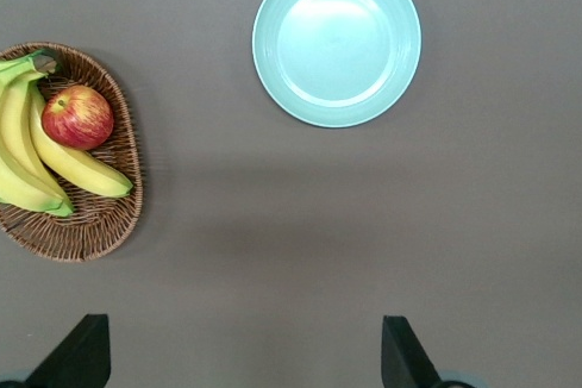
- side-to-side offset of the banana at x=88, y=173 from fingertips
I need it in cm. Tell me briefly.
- About 22cm left, I think.
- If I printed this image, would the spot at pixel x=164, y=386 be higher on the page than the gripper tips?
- No.
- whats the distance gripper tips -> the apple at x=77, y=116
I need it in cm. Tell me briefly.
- About 42cm straight-line.
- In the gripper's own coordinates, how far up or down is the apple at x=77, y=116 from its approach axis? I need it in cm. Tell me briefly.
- Move the gripper 7cm up.
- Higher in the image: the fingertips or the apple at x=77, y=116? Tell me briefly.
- The apple at x=77, y=116 is higher in the image.
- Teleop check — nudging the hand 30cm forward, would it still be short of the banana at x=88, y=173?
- Yes.
